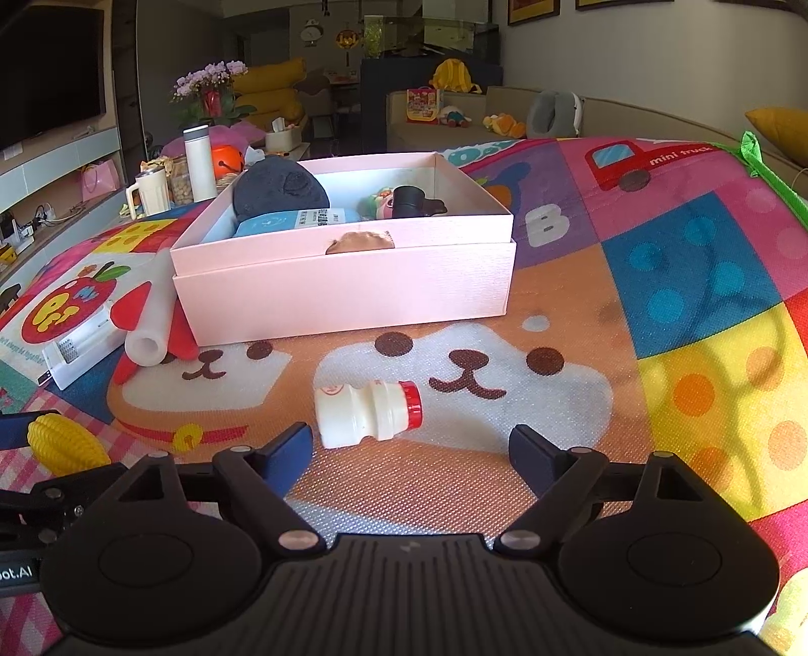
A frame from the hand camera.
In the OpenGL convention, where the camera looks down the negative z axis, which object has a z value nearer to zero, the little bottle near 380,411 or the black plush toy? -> the little bottle
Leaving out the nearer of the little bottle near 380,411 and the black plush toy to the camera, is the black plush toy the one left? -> yes
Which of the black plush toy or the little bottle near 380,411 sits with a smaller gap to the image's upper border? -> the black plush toy
